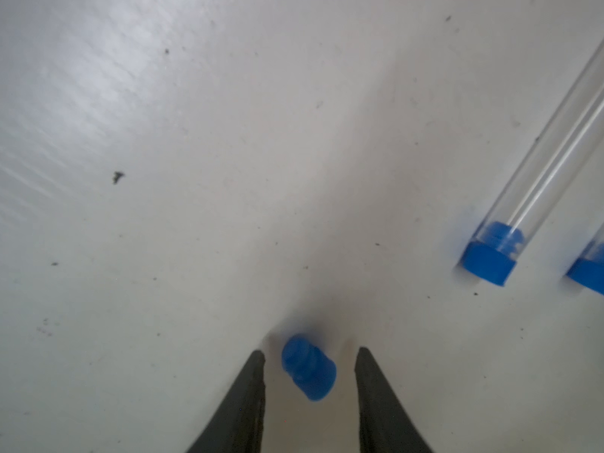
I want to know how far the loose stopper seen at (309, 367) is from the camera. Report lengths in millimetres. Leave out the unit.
99
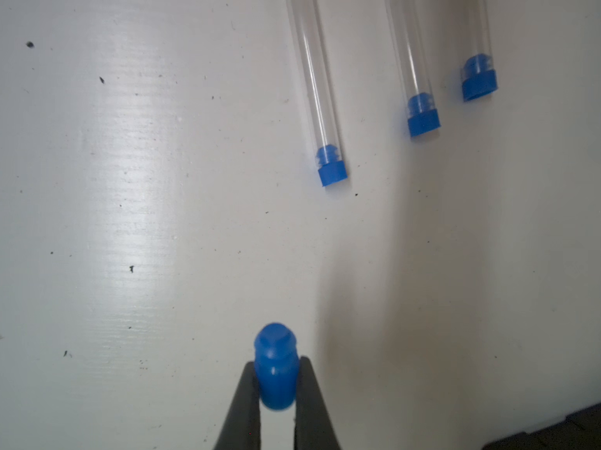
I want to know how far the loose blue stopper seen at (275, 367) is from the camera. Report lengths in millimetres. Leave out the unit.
81
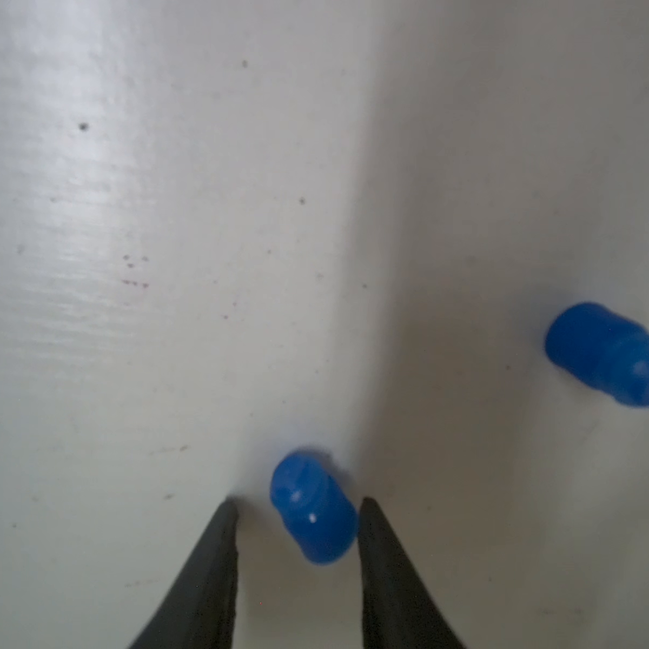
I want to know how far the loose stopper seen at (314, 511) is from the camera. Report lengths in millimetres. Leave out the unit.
76
